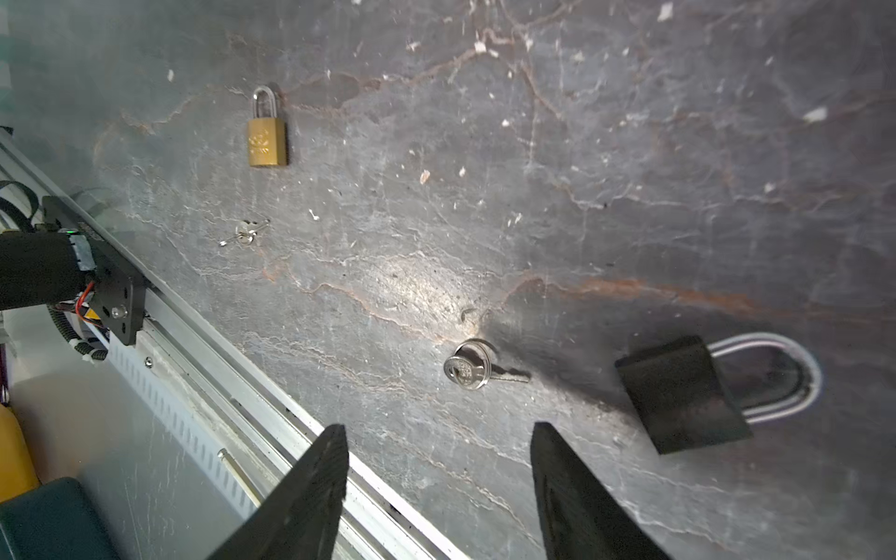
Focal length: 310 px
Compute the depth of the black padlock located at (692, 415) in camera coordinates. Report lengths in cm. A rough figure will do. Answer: That's 10cm.
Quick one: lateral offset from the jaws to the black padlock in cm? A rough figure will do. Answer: Looks like 9cm to the right.
